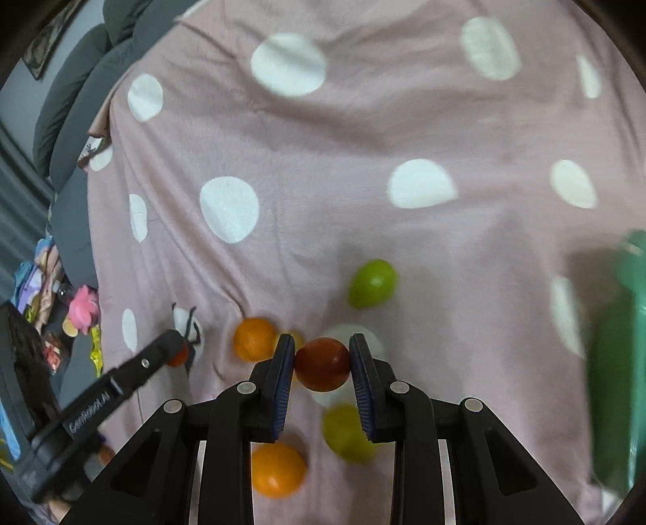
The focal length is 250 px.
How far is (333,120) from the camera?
0.648ft

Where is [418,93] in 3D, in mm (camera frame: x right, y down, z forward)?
(87, -166, 169)

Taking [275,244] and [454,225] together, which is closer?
[454,225]

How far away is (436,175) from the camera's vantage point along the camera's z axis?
8.59 inches

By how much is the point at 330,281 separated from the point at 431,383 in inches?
4.89

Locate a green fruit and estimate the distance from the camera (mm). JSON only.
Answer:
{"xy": [372, 284], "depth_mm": 187}

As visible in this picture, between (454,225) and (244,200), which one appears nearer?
(454,225)

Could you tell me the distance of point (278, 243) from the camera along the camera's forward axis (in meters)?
0.236

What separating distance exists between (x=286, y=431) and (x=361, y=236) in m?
0.179

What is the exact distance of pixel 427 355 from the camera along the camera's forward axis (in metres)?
0.165

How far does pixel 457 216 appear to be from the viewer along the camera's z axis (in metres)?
0.182

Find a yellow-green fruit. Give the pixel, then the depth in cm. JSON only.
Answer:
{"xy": [343, 432], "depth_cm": 13.4}

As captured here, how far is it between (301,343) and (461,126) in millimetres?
260

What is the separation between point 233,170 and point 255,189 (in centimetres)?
3.3

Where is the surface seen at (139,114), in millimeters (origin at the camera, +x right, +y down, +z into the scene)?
(-225, -200, 195)

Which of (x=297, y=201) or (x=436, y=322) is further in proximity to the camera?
(x=297, y=201)

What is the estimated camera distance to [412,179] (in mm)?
223

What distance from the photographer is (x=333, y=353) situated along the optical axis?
11.3 centimetres

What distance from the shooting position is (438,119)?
0.185 metres
